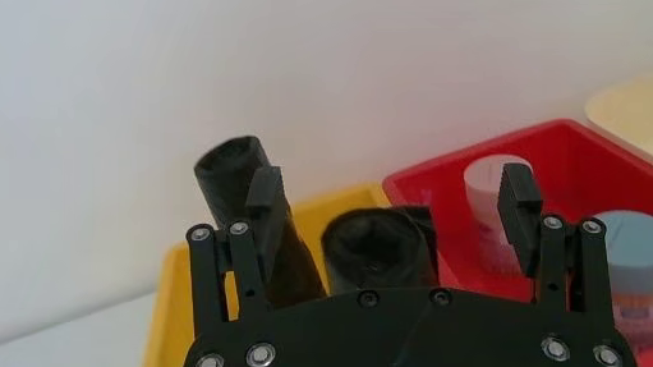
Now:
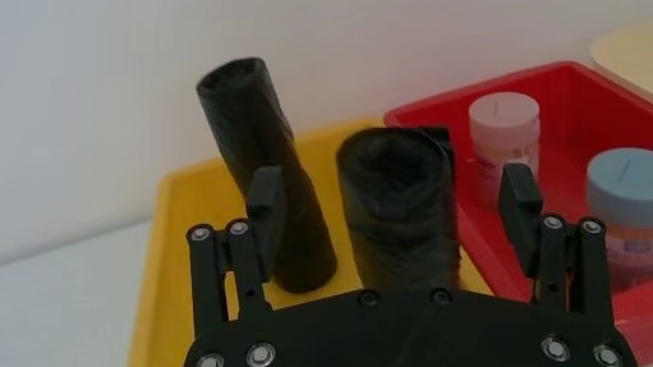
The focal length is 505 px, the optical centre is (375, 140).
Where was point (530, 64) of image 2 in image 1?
[526, 124]
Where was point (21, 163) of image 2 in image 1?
[28, 239]
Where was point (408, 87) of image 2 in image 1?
[406, 152]
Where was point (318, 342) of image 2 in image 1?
on the gripper
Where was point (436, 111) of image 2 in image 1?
[433, 176]
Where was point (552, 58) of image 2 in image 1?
[548, 116]
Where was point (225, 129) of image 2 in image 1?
[222, 208]
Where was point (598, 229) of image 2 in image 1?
on the gripper
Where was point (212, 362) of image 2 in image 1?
on the gripper
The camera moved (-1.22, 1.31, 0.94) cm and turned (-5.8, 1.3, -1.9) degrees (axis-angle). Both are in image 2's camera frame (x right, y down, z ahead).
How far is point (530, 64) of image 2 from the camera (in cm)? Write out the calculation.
In image 1: (526, 124)
Lens distortion: small
Without the rotation = (526, 124) rotated by (5.8, -1.3, 1.9) degrees = (516, 78)
Shift in x = 516 - 530 = -14 px
Pixels from centre = 516 - 375 = 141 px
Depth = (focal length × move right - pixels from centre × move ahead) / shift = (505 × (-1.22) - 141 × 0.94) / (-14) = (-616.1 - 132.54) / (-14) = -748.64 / (-14) = 53.5 cm
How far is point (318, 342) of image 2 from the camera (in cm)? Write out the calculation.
In image 1: it moves with the camera, so can't triangulate
Estimated depth ≈ 11.2 cm
